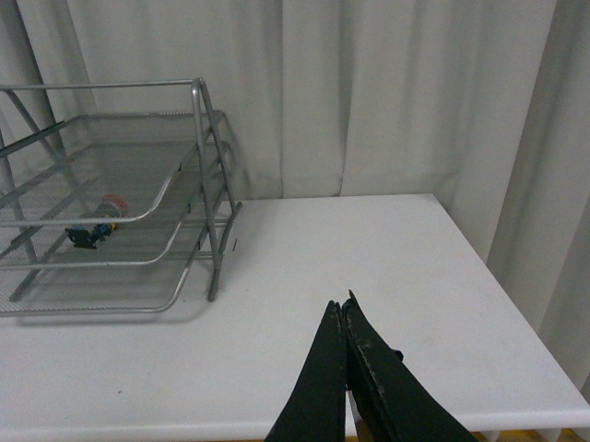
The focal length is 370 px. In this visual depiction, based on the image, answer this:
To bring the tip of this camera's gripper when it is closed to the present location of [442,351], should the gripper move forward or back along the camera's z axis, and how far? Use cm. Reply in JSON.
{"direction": "forward", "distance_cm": 31.8}

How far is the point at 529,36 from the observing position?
540mm

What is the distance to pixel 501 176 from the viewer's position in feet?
2.105

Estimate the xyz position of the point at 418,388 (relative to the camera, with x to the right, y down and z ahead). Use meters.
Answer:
(0.022, 0.030, 0.067)

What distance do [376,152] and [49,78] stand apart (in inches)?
22.72

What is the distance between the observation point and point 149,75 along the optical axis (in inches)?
23.97

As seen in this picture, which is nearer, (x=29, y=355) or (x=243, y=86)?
(x=29, y=355)

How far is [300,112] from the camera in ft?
2.112

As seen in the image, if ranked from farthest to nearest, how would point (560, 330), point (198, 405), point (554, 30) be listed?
1. point (560, 330)
2. point (554, 30)
3. point (198, 405)

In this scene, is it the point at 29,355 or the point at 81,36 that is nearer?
the point at 29,355

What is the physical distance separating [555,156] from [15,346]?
86.5cm

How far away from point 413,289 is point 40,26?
2.250 ft

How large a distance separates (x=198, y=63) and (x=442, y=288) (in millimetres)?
512

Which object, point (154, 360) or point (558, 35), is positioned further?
point (558, 35)

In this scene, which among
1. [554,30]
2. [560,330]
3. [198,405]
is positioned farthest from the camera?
[560,330]

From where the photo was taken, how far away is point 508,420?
0.349 m

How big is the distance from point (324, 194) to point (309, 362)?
67.7cm

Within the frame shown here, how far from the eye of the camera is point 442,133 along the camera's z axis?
26.67 inches

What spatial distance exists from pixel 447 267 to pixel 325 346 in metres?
0.520

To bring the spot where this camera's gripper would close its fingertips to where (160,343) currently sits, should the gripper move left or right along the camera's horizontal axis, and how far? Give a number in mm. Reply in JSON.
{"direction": "left", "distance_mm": 170}

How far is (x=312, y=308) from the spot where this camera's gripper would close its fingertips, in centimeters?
39.3

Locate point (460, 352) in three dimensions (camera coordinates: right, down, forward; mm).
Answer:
(188, 145, 416)

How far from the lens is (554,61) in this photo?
1.908 feet

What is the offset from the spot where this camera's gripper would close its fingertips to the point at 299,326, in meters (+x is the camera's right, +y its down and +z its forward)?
(-0.003, 0.103, 0.357)

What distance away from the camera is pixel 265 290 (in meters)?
0.513

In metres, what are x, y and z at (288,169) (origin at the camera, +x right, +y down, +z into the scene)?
(-0.014, -0.107, 0.708)

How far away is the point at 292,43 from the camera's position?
58.1 centimetres
